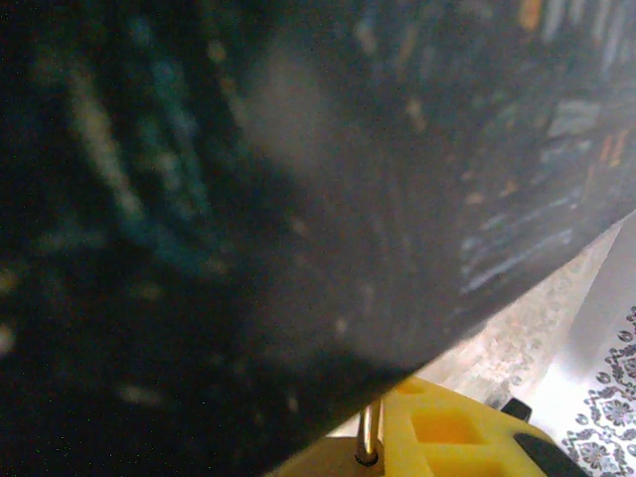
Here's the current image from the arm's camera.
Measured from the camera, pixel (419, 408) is 0.07m away.
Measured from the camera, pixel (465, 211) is 0.06m away.
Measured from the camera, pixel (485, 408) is 0.07m away.
